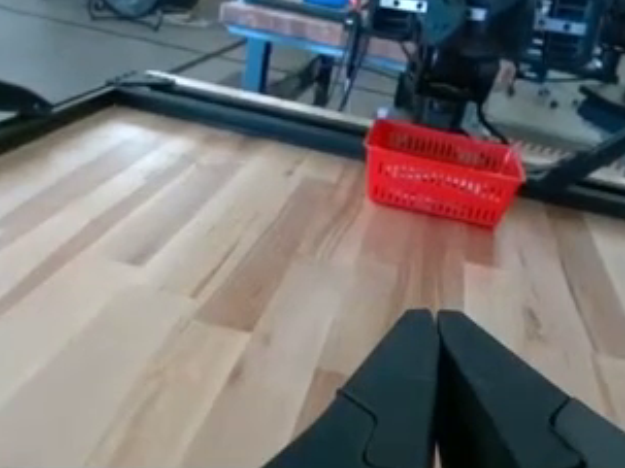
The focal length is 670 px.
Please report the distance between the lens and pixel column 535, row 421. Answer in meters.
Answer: around 0.067 meters
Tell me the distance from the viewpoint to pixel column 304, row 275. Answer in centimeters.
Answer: around 46.0 centimeters
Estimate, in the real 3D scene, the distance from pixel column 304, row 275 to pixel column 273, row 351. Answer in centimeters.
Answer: around 9.0 centimeters
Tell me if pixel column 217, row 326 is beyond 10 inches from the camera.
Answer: yes
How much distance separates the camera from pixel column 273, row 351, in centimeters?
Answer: around 38.0 centimeters
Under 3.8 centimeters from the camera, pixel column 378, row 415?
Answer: no
